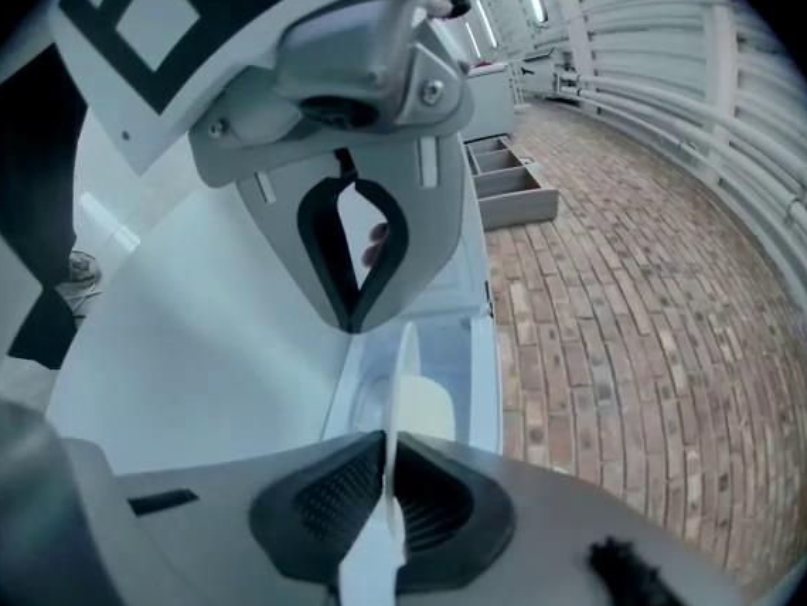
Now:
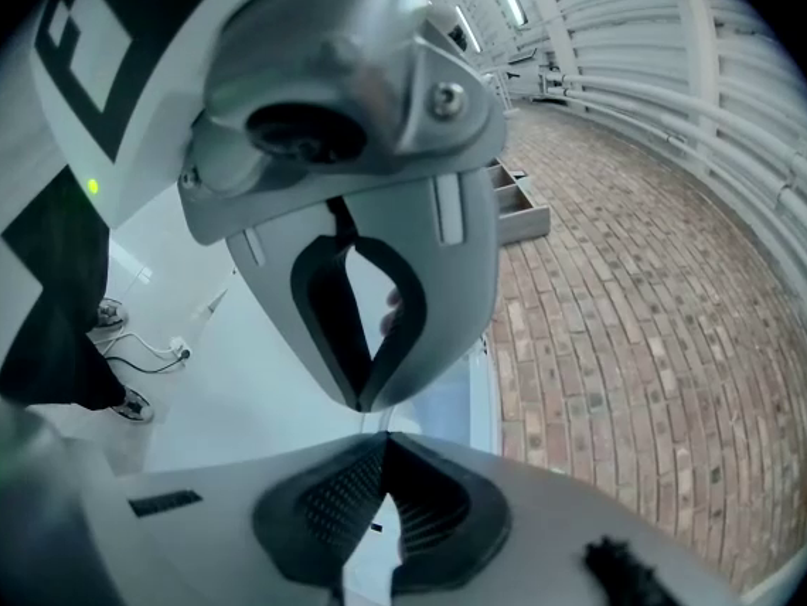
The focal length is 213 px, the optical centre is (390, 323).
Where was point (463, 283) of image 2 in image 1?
moved
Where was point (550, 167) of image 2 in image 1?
[558, 158]
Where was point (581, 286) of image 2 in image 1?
[588, 272]
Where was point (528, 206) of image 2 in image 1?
[534, 187]
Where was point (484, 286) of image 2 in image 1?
moved
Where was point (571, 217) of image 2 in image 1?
[579, 205]
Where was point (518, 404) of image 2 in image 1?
[519, 391]
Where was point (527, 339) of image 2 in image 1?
[530, 321]
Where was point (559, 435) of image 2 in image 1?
[564, 429]
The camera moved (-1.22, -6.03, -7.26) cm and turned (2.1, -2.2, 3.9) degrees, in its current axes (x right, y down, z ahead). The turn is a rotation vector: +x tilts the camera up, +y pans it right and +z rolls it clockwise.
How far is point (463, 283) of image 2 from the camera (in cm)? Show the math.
Match in image 1: it moved, so can't triangulate
Depth ≈ 7.5 cm
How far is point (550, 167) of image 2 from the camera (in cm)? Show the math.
Match in image 1: (558, 158)
Lens distortion: too large to triangulate
Depth ≈ 95.4 cm
